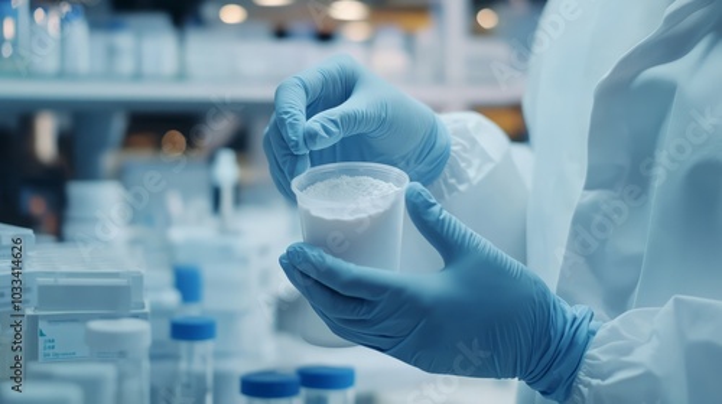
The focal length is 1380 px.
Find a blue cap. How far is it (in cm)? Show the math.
Position in the image: (270, 384)
Endpoints: (241, 384), (299, 384)
Span in pixels = 299 - 241 = 58 px
Real span ≈ 3.9 cm
Distance = focal length × real span / span in pixels = 1380 × 3.9 / 58 = 92.8 cm
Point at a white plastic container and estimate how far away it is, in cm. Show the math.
Position in the image: (351, 221)
Endpoints: (324, 345), (364, 163)
Span in pixels = √((364 - 324)² + (345 - 163)²) = 186 px
Real span ≈ 11.1 cm
Distance = focal length × real span / span in pixels = 1380 × 11.1 / 186 = 82.4 cm
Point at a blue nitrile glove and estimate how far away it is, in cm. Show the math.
Position in the image: (351, 124)
Endpoints: (272, 117), (448, 134)
Span in pixels = √((448 - 272)² + (134 - 117)²) = 177 px
Real span ≈ 11.8 cm
Distance = focal length × real span / span in pixels = 1380 × 11.8 / 177 = 92.0 cm
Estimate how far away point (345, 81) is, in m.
0.933
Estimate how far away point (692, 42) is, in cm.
88.0
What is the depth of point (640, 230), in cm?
89.3
